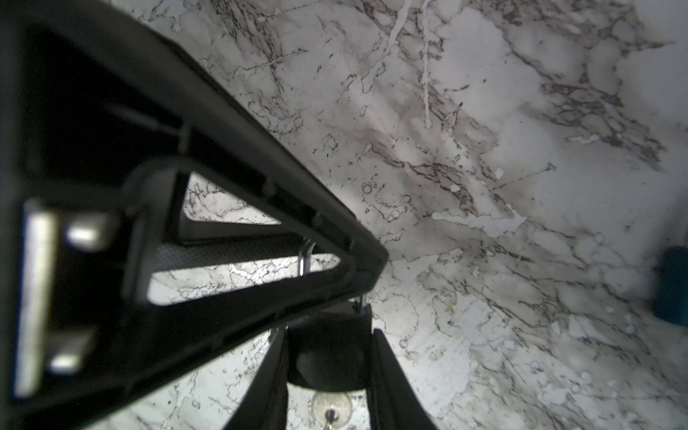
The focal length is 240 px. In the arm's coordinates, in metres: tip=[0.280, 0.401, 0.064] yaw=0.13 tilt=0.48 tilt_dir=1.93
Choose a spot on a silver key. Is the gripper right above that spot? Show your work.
Silver key: pixel (331, 407)
Where the gripper would land: (331, 343)
Offset right in the image ~ 0.001 m
Offset up in the image ~ -0.019 m
Image right, in the arm's axes = (cos(yaw), sin(yaw)) = (cos(0.13), sin(0.13)) = (0.992, 0.130)
Image up, in the arm's axes = (-sin(yaw), cos(yaw)) = (-0.130, 0.992)
Move = offset right * image right + offset up * image up = 0.001 * (0.992, 0.130) + (-0.019) * (-0.130, 0.992) = (0.003, -0.019) m
New position = tip + move = (0.280, 0.401) + (0.003, -0.019) = (0.283, 0.382) m
Distance to move = sqrt(0.003**2 + (-0.019)**2) = 0.019 m
Lined up (within 0.02 m)? 0.019 < 0.02, so yes
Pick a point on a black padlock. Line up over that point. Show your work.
Black padlock: pixel (328, 349)
Where the gripper would land: (331, 343)
Offset right in the image ~ -0.001 m
Offset up in the image ~ 0.002 m
Image right, in the arm's axes = (cos(yaw), sin(yaw)) = (cos(0.13), sin(0.13)) = (0.992, 0.130)
Image up, in the arm's axes = (-sin(yaw), cos(yaw)) = (-0.130, 0.992)
Move = offset right * image right + offset up * image up = -0.001 * (0.992, 0.130) + 0.002 * (-0.130, 0.992) = (-0.001, 0.002) m
New position = tip + move = (0.280, 0.401) + (-0.001, 0.002) = (0.279, 0.403) m
Distance to move = sqrt((-0.001)**2 + 0.002**2) = 0.002 m
Lined up before moving (within 0.02 m)? 0.002 < 0.02, so yes
